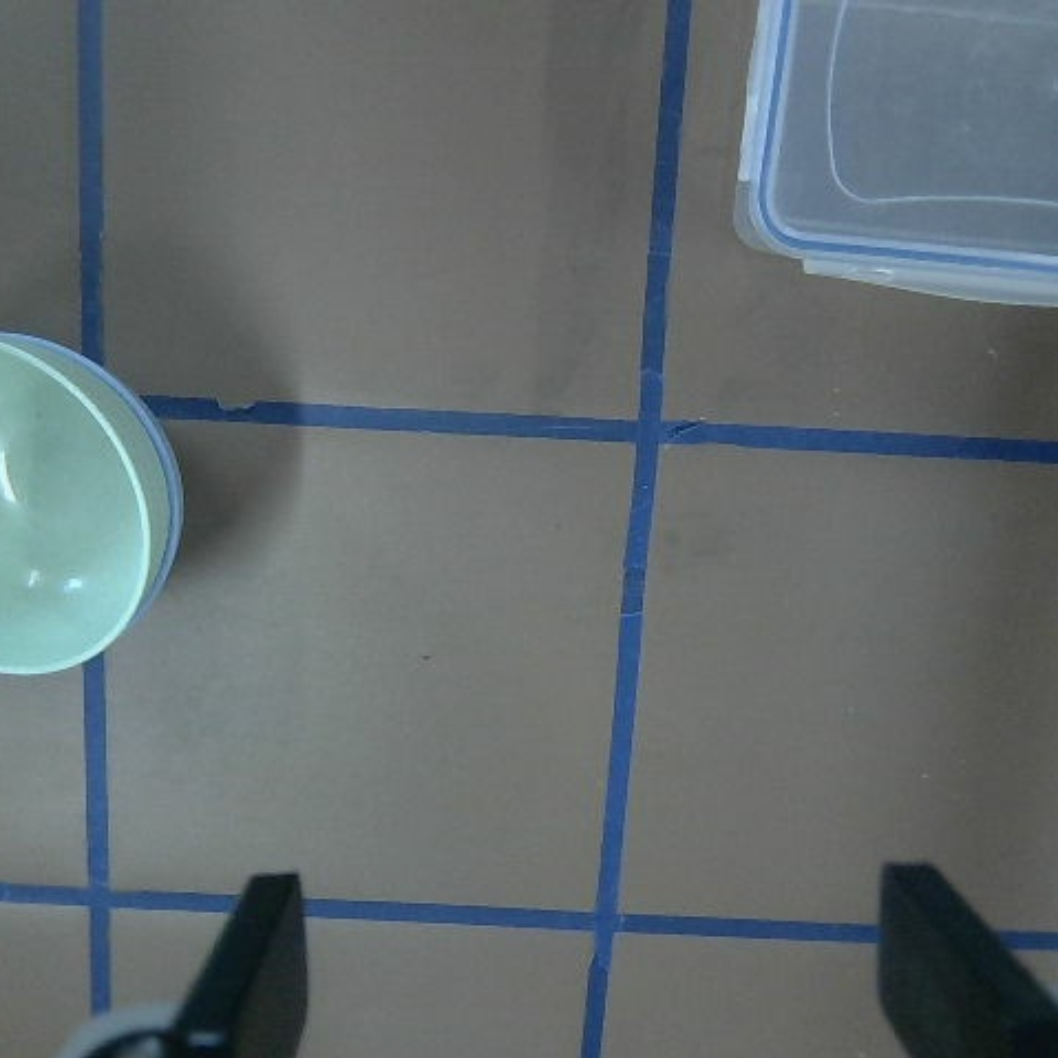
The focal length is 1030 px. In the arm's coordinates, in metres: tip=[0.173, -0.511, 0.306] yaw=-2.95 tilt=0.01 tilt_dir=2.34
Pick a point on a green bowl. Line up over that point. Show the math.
Green bowl: pixel (7, 484)
Going straight down, the gripper lands at: (535, 577)
Gap right in the picture ≈ -0.230 m
Gap up in the picture ≈ 0.049 m
Picture right, in the arm's axes = (cos(yaw), sin(yaw)) = (cos(-2.95), sin(-2.95)) = (-0.982, -0.190)
Picture up, in the arm's axes = (-sin(yaw), cos(yaw)) = (0.190, -0.982)
Move = gap right * picture right + gap up * picture up = -0.230 * (-0.982, -0.190) + 0.049 * (0.190, -0.982) = (0.235, -0.004) m
New position = tip + move = (0.173, -0.511) + (0.235, -0.004) = (0.408, -0.515) m
Length of the move = sqrt(0.235^2 + (-0.004)^2) = 0.235 m
Lined up already (within 0.02 m)? 0.235 >= 0.02, so no
